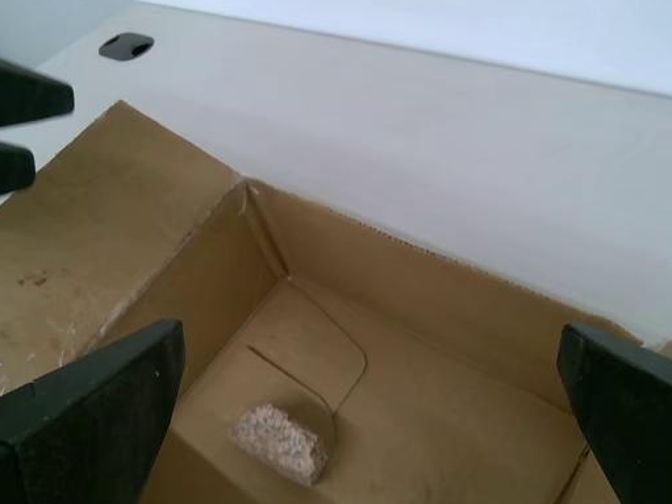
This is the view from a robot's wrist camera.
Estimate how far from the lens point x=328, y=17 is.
0.595 meters

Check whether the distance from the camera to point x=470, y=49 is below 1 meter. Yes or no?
Yes

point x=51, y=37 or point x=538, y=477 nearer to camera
Point x=538, y=477

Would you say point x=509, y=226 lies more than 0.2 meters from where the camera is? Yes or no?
Yes

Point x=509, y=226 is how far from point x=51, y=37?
1.110 meters

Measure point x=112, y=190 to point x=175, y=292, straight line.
0.069 meters

